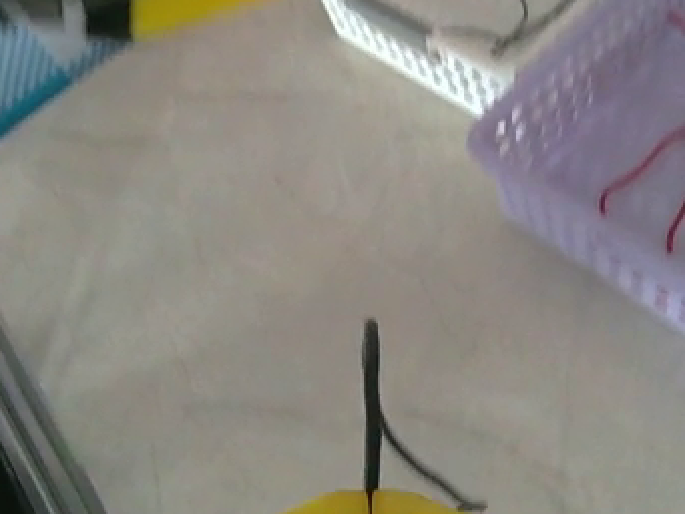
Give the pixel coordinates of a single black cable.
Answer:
[368,392]

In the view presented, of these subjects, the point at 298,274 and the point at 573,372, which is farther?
the point at 298,274

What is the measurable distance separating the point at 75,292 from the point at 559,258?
13.15 inches

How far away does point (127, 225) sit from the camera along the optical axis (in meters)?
0.584

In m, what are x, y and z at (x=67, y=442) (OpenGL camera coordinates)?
(-0.174, -0.117, -0.504)

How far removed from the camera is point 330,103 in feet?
1.931

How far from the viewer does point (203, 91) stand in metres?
0.634

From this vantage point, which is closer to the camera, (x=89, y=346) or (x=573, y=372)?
(x=573, y=372)

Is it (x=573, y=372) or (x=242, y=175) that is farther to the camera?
(x=242, y=175)

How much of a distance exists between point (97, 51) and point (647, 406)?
569 millimetres

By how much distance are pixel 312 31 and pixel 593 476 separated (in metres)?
0.405

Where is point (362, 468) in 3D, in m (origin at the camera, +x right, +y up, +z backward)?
(0.011, -0.118, -0.442)

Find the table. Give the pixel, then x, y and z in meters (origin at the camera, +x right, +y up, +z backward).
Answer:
[189,258], at (-0.106, 0.000, -0.552)

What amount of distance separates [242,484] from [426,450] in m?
0.109

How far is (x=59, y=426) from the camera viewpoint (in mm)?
512

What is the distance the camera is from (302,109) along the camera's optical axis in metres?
0.593

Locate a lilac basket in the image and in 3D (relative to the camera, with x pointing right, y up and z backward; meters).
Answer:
(669, 280), at (0.154, -0.011, -0.368)

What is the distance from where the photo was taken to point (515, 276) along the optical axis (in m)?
0.475

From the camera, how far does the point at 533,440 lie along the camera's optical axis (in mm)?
423

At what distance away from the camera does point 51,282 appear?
0.577 metres
